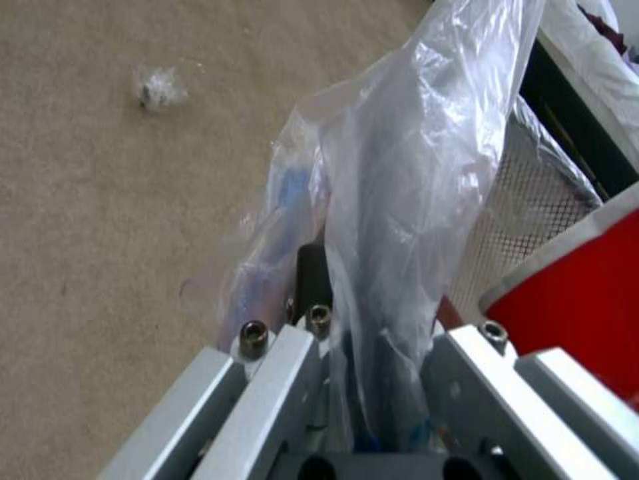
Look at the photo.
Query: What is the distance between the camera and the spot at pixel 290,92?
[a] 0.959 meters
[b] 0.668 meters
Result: a
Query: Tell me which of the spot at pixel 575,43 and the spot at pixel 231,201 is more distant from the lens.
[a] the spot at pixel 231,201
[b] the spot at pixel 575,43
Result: b
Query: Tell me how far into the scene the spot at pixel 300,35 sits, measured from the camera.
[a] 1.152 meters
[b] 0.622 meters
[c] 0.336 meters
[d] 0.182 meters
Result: a
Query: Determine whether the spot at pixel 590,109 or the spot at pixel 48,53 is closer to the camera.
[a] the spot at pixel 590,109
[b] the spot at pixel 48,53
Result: b
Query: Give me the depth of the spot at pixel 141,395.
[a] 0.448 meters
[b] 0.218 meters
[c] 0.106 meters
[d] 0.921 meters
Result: a
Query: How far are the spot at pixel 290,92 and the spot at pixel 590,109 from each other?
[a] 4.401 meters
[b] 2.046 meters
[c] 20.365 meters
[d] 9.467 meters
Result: b
